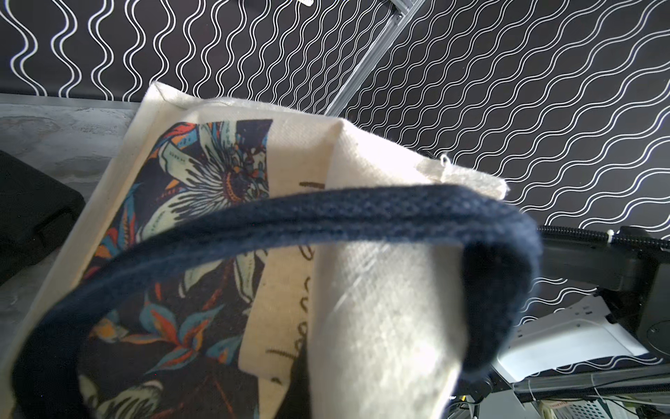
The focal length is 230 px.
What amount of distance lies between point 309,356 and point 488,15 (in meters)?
0.82

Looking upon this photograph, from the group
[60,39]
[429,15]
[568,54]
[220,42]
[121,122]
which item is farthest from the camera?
[429,15]

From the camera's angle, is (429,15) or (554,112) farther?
(429,15)

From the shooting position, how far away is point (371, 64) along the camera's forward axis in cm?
77.4

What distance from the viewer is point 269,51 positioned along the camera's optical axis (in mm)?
545

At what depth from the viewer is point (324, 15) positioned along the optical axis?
22.16 inches

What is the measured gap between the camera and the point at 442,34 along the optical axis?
0.66 m

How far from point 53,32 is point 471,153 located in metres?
0.84

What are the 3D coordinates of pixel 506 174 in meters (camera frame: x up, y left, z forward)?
(0.062, -0.454, 0.604)

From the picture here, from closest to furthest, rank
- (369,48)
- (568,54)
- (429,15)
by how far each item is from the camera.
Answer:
(568,54), (429,15), (369,48)

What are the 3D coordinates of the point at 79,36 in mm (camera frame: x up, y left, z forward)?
(222, 365, 338)

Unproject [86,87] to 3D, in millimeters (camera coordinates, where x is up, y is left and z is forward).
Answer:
(178, 412, 393)

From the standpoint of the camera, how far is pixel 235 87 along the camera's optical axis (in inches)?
22.10

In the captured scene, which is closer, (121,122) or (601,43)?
(121,122)

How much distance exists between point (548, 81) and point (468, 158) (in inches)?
8.68

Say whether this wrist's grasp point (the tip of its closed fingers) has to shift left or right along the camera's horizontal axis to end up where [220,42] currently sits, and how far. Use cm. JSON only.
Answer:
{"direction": "left", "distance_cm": 21.9}

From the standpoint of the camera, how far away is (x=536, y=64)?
0.54 meters

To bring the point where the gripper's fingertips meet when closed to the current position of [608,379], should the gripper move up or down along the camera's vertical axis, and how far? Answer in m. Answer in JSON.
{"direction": "down", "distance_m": 0.190}

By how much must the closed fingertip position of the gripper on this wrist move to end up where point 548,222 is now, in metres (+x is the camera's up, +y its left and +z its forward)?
(0.001, -0.524, 0.466)

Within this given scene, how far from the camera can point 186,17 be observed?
403mm

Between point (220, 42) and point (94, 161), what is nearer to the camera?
point (94, 161)

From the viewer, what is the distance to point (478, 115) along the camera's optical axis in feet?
2.06

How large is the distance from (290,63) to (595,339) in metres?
0.74

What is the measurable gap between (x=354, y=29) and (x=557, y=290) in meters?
0.80

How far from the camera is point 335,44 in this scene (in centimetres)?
65.6

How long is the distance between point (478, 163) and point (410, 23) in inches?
17.37

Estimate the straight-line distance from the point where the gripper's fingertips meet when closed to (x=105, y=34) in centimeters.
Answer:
51.5
